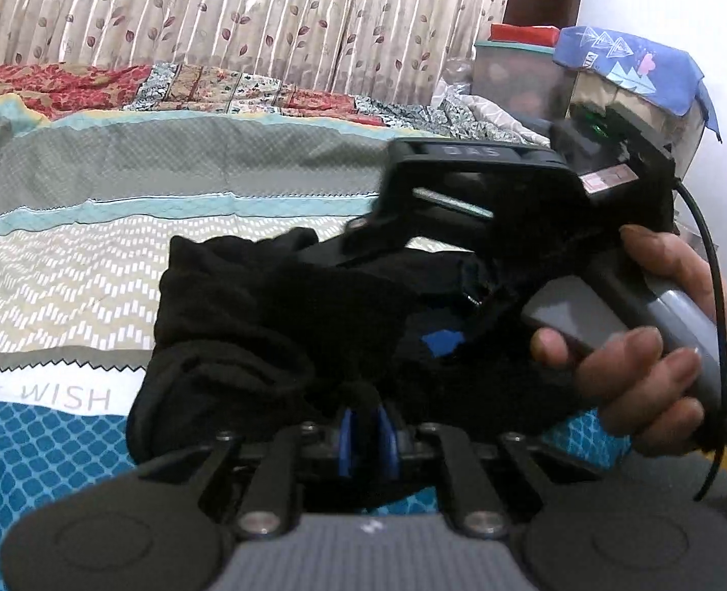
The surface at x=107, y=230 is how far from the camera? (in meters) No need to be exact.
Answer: 0.38 meters
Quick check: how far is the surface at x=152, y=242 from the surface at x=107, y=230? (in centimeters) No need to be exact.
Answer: 8 centimeters
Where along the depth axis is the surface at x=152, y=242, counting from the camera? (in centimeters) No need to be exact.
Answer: 38 centimeters
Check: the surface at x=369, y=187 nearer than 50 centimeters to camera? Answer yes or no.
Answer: No
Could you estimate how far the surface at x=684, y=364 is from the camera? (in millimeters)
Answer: 113 millimeters
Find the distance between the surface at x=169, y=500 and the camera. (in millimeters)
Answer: 58 millimeters
